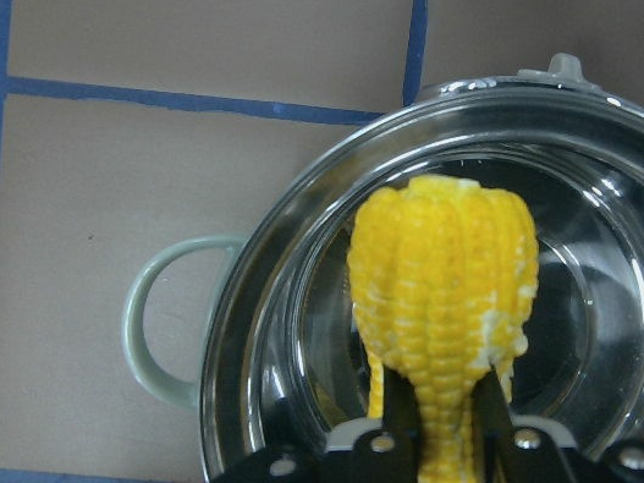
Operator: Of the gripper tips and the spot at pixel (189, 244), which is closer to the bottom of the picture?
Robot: the gripper tips
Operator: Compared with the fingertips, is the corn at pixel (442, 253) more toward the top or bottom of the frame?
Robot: top
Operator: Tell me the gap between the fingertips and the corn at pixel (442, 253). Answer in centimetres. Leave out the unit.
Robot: 4.3
